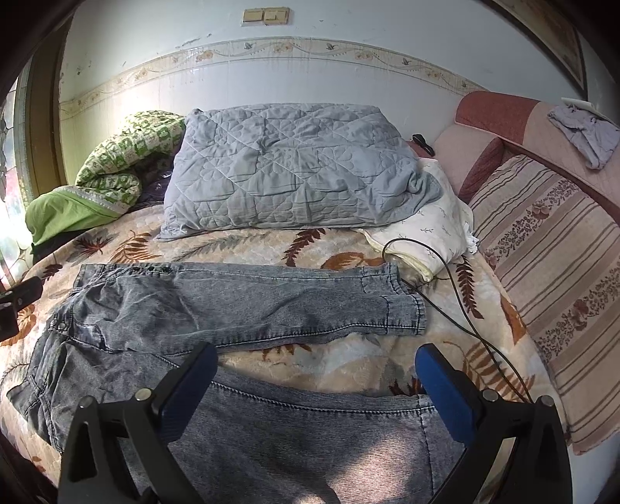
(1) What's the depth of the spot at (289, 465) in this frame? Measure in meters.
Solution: about 0.166 meters
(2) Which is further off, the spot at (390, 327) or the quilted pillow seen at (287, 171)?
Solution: the quilted pillow seen at (287, 171)
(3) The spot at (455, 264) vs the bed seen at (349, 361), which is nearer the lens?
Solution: the bed seen at (349, 361)
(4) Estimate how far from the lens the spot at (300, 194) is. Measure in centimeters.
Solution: about 45.9 centimeters
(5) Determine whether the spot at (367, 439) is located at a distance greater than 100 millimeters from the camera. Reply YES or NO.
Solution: YES
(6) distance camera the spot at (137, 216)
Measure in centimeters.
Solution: about 52.1 centimeters
